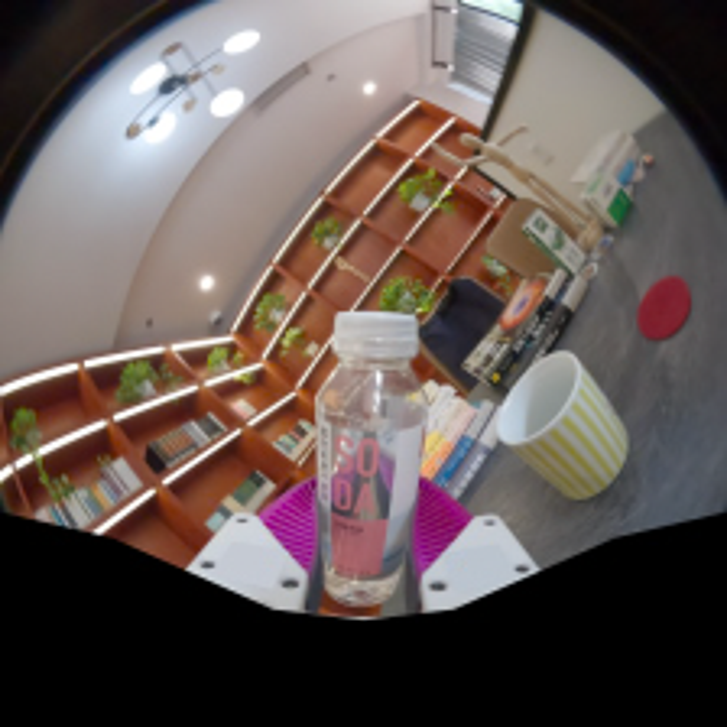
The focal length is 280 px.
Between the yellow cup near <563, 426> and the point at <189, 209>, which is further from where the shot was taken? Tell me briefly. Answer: The point at <189, 209>, I'd say.
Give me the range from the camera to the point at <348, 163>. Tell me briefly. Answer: Approximately 219 centimetres.
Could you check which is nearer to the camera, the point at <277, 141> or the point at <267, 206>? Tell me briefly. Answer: I'd say the point at <277, 141>.
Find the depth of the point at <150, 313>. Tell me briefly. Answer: I'd estimate 177 centimetres.
